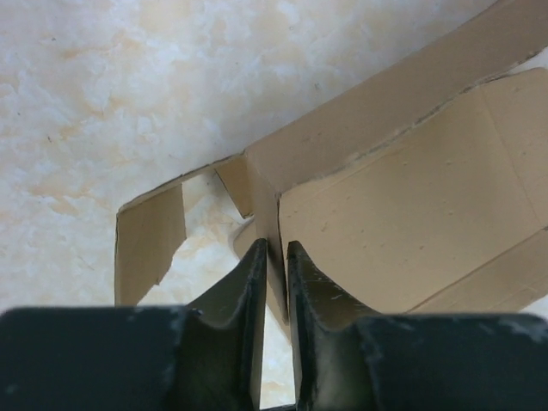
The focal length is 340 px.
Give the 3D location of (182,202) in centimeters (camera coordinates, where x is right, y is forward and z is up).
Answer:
(-8.8, 32.6, 0.3)

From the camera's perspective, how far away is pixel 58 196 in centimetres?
32.7

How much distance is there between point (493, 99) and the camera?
34.7cm

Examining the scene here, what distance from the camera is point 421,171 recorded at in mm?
348

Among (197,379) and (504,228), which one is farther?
(504,228)

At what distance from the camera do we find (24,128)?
318 millimetres

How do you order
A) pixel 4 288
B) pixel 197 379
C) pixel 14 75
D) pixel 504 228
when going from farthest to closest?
pixel 504 228, pixel 4 288, pixel 14 75, pixel 197 379

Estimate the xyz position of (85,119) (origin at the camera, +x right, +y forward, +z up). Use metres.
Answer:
(-0.181, 0.322, 0.082)

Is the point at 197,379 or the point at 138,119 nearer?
the point at 197,379

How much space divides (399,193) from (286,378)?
0.235 m

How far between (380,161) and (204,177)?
0.590 ft

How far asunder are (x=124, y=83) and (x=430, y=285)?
1.240ft

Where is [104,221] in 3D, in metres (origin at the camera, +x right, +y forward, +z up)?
(-0.168, 0.334, -0.016)

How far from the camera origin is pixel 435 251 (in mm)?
361

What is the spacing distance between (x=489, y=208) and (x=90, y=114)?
42.3 centimetres

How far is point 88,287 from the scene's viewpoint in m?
0.339

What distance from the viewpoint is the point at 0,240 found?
32.8cm

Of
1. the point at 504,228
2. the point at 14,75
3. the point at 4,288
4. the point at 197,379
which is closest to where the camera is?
the point at 197,379

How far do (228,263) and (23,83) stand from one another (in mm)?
258

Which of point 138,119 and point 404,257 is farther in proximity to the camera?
point 404,257

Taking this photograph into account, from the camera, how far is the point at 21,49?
31.1cm

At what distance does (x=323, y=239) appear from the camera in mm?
347

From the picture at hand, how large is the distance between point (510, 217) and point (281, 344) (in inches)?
11.37
